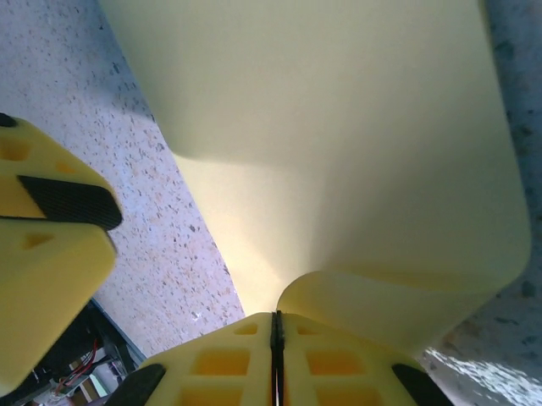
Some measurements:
- How far is the spot at pixel x=81, y=260 from me, looking through this camera?
- About 7.8 centimetres.
- Depth reading at the spot at pixel x=151, y=238?
- About 18.5 centimetres.
- The paper at x=322, y=127 and the spot at pixel x=17, y=82: which one is nearer to the camera?
- The paper at x=322, y=127.
- Is the spot at pixel x=170, y=106 nearer the camera than the spot at pixel x=83, y=180, or is it the reverse?
- The spot at pixel x=83, y=180.
- Measured from the camera, is the spot at pixel x=260, y=16 farther than the spot at pixel x=25, y=19?
- No.
- Could you work out the distance between the spot at pixel x=151, y=238 and the paper at x=322, y=127?
- About 14.1 centimetres.
- Measure the spot at pixel x=81, y=260 to the spot at pixel x=83, y=180, straight line.
- About 2.4 centimetres.
